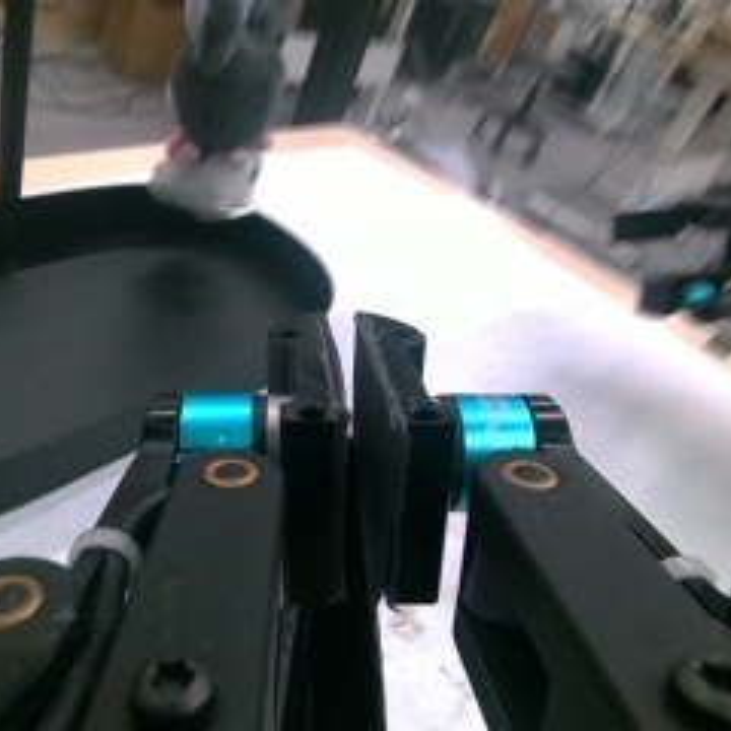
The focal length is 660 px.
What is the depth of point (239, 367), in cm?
30.2
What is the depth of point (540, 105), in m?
3.608
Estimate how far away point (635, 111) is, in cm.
334.7
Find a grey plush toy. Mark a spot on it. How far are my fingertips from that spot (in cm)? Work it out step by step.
Where the fingertips would meet: at (336, 409), depth ≈ 11.4 cm
Grey plush toy: at (229, 68), depth ≈ 31.4 cm
Ahead = object depth - fingertip depth = 31.4 - 11.4 = 20.0 cm
Right of the fingertips ≈ -3.4 cm
Down from the fingertips ≈ -14.9 cm
Total distance = √(ahead² + right² + down²) = √(20.0² + (-3.4)² + (-14.9)²) = 25.2 cm
